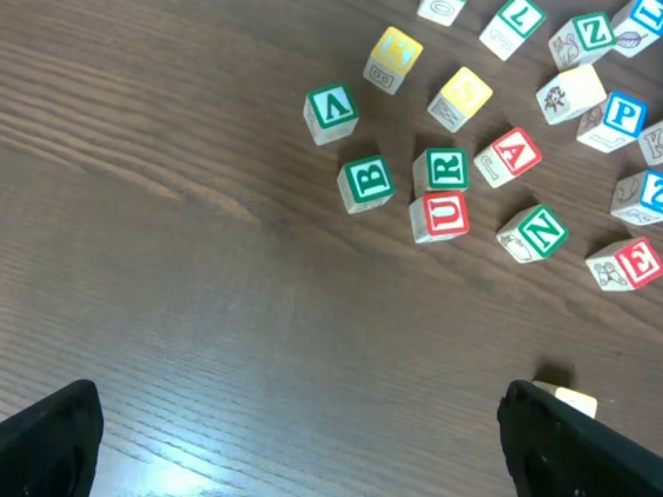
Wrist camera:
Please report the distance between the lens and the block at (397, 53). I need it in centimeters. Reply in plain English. Roughly 32.8 cm from the viewpoint.
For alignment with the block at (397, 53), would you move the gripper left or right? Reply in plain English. My answer: right.
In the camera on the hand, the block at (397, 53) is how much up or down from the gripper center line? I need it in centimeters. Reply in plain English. 5.7 cm up in the tool frame.
